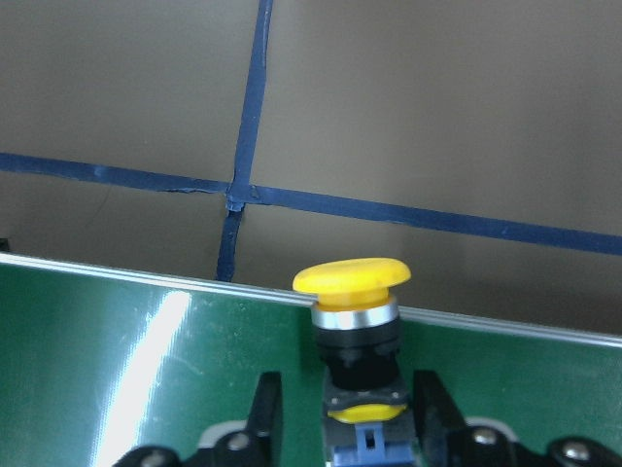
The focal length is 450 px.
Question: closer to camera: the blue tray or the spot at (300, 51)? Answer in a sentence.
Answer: I can't see the blue tray here.

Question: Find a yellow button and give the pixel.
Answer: (352, 292)

